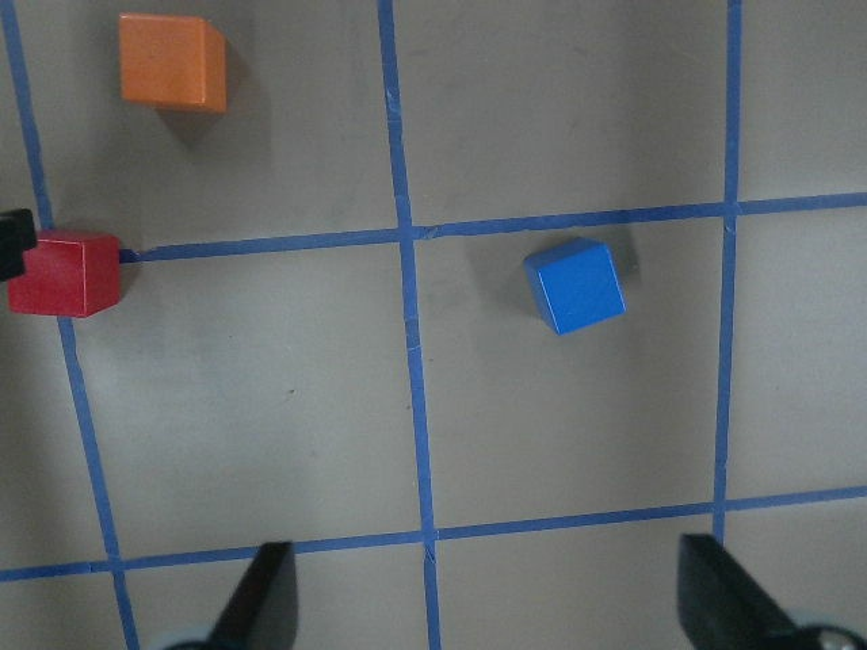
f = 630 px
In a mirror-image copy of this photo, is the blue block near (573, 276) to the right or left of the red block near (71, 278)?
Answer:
Left
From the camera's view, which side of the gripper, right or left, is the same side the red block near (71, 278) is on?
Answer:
Left
